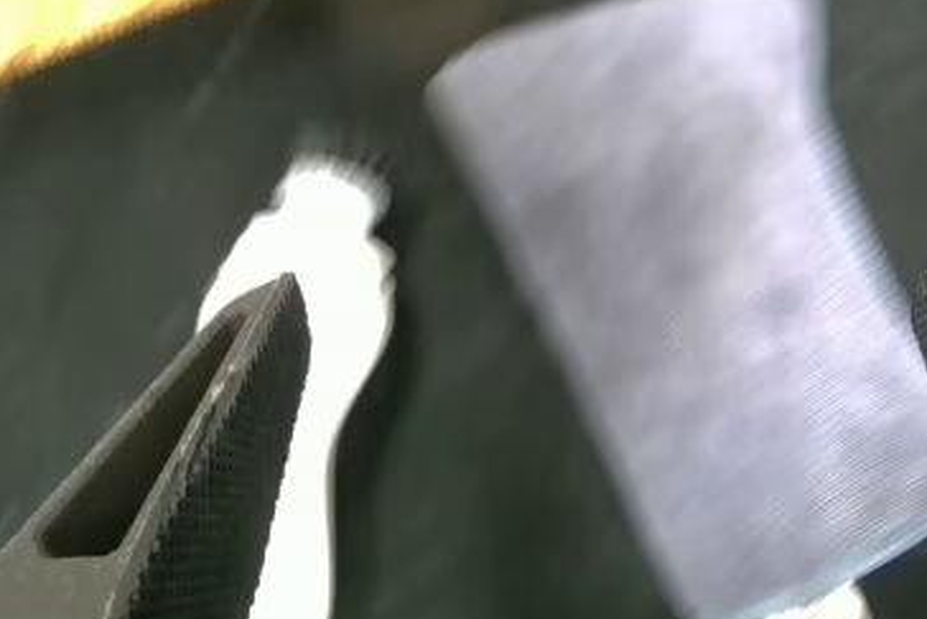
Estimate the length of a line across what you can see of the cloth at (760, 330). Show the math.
Real size: about 16.7 cm
Edge pixels: (602, 3), (875, 567)
Apparent size = sqrt((875 - 602)^2 + (567 - 3)^2) = 627 px
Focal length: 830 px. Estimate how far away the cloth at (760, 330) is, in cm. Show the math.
Distance from the camera = focal length * real size / apparent size = 830 * 16.7 / 627 = 22.1 cm
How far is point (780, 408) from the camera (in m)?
0.219
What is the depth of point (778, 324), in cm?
22.5
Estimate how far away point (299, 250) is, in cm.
20.1
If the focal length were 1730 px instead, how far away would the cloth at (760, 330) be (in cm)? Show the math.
Distance from the camera = focal length * real size / apparent size = 1730 * 16.7 / 627 = 46.1 cm
